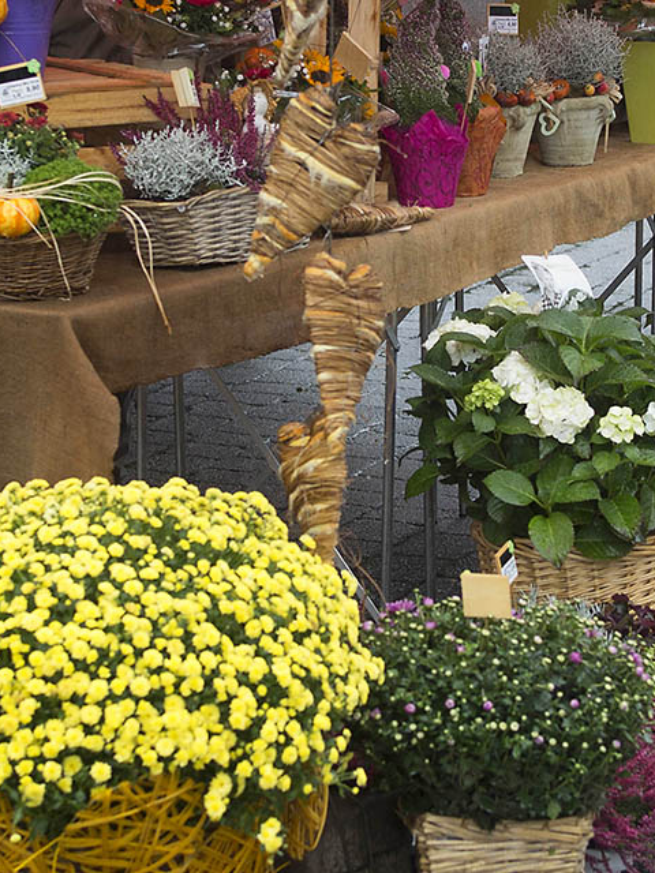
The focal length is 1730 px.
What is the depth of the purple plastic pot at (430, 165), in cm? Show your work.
Edges: (430, 110), (430, 208)
Actual size ≈ 23.5 cm
Apparent size = 208 - 110 = 98 px
Depth = focal length × actual size / apparent size = 1730 × 23.5 / 98 = 414.8 cm
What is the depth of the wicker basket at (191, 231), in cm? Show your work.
Edges: (126, 233), (255, 222)
Actual size ≈ 26.3 cm
Apparent size = √((255 - 126)² + (233 - 222)²) = 129 px
Depth = focal length × actual size / apparent size = 1730 × 26.3 / 129 = 352.7 cm
